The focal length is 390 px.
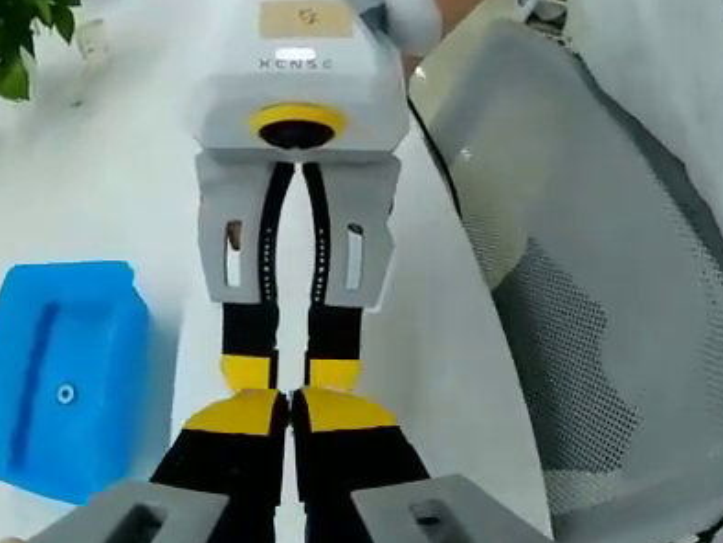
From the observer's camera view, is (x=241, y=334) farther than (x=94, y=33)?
No

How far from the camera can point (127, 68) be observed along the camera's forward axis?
1.627 ft

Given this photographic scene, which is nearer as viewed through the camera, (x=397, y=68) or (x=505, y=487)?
(x=397, y=68)

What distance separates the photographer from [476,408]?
0.800ft

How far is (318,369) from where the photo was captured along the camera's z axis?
0.151m

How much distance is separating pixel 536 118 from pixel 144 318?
14.19 inches

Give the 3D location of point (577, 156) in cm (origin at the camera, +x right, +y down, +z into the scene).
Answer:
(18.2, -8.4, 27.3)

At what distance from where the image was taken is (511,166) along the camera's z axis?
330 mm

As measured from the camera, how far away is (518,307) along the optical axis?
1.068 ft

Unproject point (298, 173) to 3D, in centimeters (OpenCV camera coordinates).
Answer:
(-6.0, -9.4, 35.9)

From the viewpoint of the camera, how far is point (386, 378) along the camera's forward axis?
0.254 m

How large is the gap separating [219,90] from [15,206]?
424 mm

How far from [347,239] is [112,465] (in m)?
0.192

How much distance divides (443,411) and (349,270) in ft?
0.470

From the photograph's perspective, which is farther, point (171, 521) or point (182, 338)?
point (182, 338)

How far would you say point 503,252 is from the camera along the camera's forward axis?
33.9 centimetres

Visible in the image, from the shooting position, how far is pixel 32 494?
0.164m
